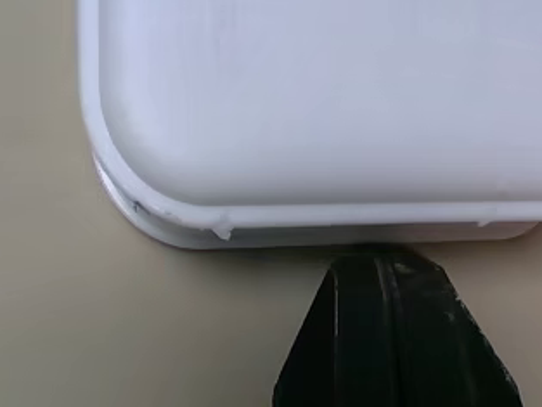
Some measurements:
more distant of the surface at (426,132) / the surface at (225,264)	The surface at (225,264).
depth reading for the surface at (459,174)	9.4 cm.
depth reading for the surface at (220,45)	9.1 cm.
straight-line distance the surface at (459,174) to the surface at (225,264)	4.2 cm.
